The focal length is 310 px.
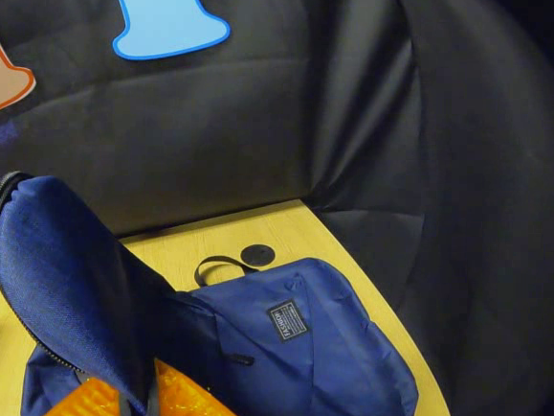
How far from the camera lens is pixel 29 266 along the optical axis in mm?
80

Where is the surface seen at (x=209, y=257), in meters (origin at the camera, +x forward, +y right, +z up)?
(0.464, -0.105, -0.087)

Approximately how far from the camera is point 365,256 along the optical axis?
657 mm

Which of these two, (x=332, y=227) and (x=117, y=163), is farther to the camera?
(x=332, y=227)

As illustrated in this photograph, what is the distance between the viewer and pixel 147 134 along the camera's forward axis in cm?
38.6

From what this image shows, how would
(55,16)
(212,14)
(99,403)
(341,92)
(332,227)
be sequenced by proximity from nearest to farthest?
(99,403) < (55,16) < (212,14) < (341,92) < (332,227)

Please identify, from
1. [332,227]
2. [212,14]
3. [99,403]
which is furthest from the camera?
[332,227]

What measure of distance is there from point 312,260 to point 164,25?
39.6 cm

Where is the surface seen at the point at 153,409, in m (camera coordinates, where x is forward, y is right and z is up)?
(0.079, -0.035, -0.080)

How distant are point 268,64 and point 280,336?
40.4 centimetres

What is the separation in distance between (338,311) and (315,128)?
32.7 cm

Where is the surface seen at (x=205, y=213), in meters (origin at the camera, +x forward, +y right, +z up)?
(0.516, -0.123, -0.010)

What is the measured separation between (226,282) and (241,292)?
3.0cm

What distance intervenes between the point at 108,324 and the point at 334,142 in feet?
1.670

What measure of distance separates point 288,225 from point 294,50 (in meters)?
0.331

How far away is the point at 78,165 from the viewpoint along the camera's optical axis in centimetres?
36.0

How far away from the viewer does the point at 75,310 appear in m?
0.085

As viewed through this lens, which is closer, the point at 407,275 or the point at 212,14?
the point at 212,14

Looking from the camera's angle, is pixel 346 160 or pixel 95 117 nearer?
pixel 95 117

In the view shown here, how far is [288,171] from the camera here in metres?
0.541

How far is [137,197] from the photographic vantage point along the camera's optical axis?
43.5cm

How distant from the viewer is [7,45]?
0.725 feet

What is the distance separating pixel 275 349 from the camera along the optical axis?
0.994 ft
